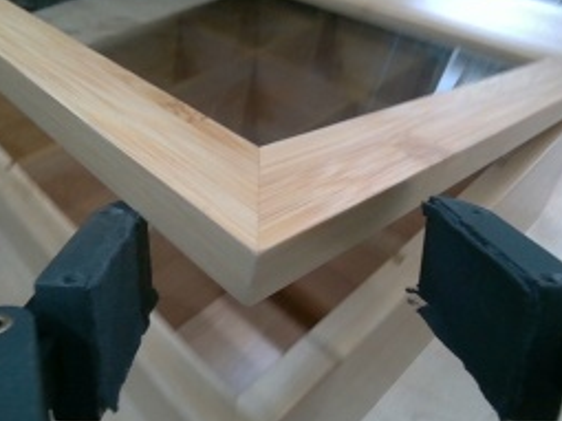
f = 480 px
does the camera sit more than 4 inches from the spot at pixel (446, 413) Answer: Yes
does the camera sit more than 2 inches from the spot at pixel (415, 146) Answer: Yes
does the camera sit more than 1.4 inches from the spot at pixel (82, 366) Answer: Yes
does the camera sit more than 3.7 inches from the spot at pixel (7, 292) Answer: Yes
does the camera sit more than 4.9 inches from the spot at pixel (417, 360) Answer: Yes
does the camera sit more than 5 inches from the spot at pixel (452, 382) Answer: Yes
